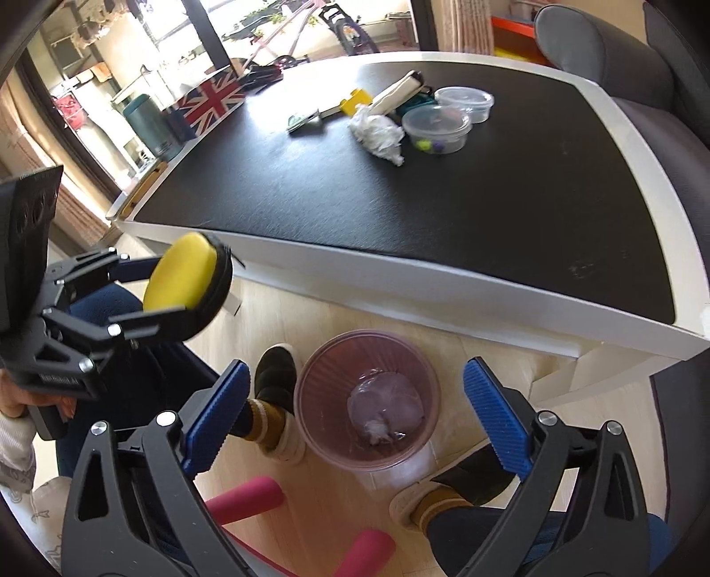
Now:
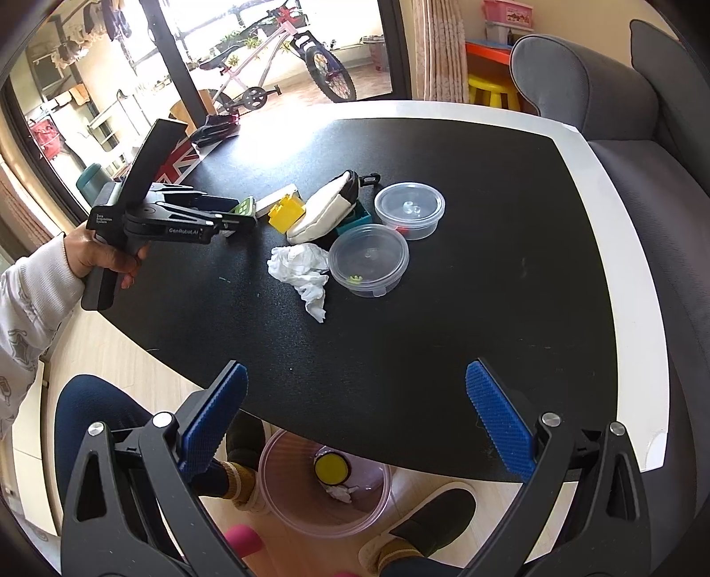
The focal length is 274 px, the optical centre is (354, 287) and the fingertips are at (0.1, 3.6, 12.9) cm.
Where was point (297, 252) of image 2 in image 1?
[374, 117]
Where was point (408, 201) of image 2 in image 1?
[461, 95]
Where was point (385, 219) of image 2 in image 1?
[445, 102]
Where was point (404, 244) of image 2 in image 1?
[466, 115]
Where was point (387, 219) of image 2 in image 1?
[447, 101]
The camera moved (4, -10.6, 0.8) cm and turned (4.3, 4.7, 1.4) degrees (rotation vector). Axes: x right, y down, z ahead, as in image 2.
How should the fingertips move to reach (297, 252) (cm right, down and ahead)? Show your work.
In image 1: (374, 117)
Lens distortion: too large to triangulate
Estimated depth ≈ 21.0 cm
Right of the camera = (x - centre x) · depth / focal length = (297 - 354) · 21.0 / 274 = -4.4 cm
Down from the camera = (y - centre y) · depth / focal length = (252 - 287) · 21.0 / 274 = -2.7 cm
From the fingertips = (right, down, depth) - fingertips = (-4.4, -2.7, 21.0) - (0.1, 3.6, 12.9) = (-4.5, -6.3, 8.1) cm
Between the fingers? no
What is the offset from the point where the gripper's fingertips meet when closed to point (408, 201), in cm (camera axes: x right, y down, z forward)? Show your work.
In image 1: (461, 95)
Lens distortion: too large to triangulate
Estimated depth ≈ 22.6 cm
Right of the camera ≈ 4.6 cm
Down from the camera ≈ -7.5 cm
From the fingertips = (right, down, depth) - fingertips = (4.6, -7.5, 22.6) - (0.1, 3.6, 12.9) = (4.5, -11.1, 9.7) cm
Between the fingers? no
